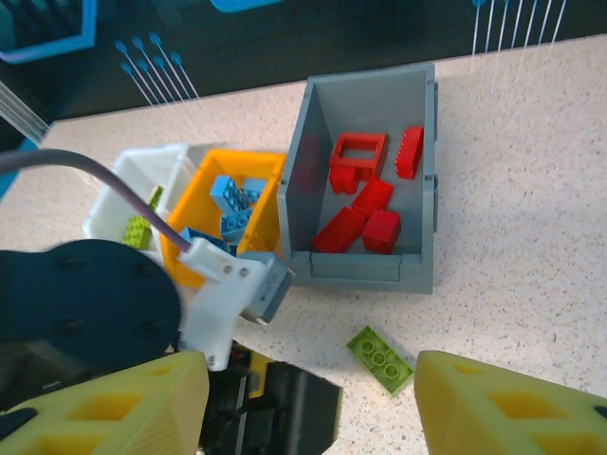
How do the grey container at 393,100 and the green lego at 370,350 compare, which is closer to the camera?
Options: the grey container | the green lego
the green lego
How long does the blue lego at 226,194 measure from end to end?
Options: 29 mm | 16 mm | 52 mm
52 mm
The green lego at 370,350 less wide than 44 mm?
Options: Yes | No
Yes
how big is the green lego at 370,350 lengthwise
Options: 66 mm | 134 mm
66 mm
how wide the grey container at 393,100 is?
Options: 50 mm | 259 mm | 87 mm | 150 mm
150 mm
